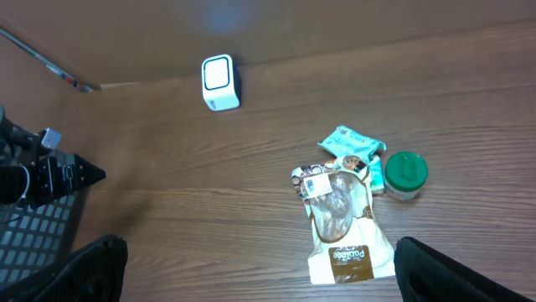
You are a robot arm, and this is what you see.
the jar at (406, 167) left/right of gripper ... right
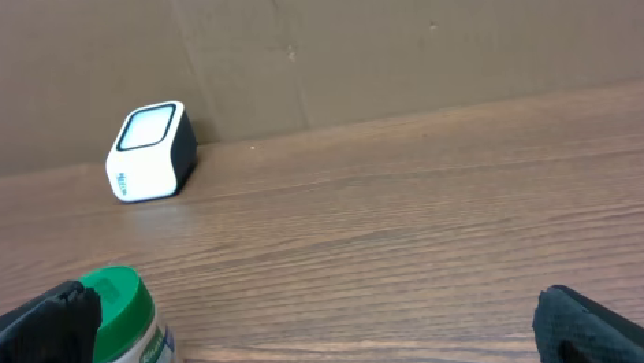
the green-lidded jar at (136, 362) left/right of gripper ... left
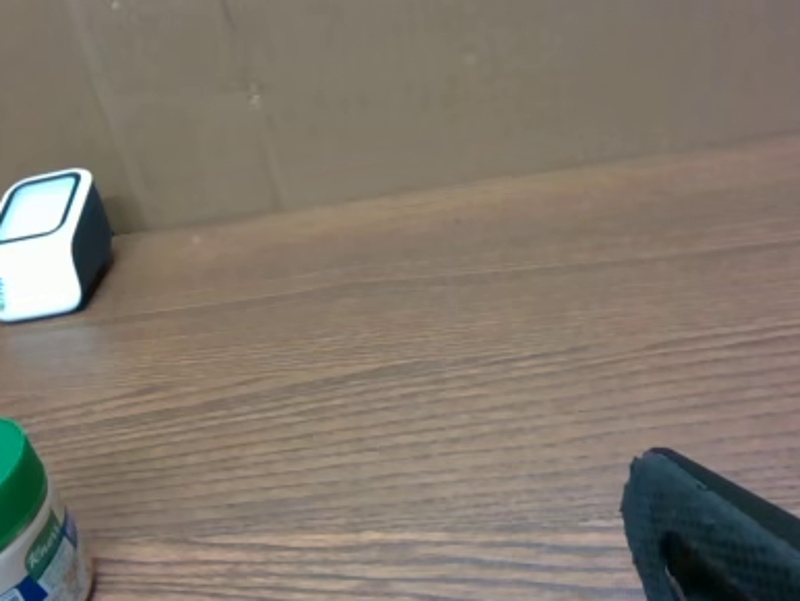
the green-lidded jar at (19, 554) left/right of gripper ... left
